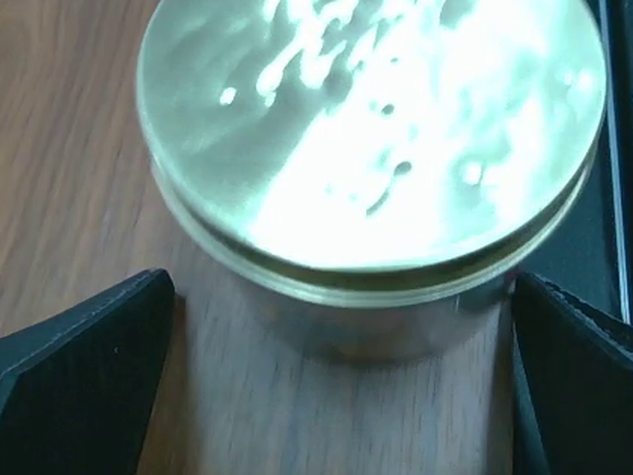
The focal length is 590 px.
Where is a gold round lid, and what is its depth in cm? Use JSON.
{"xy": [374, 74], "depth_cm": 9.9}
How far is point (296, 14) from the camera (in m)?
0.10
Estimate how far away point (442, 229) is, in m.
0.09
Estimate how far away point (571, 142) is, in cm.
9.3
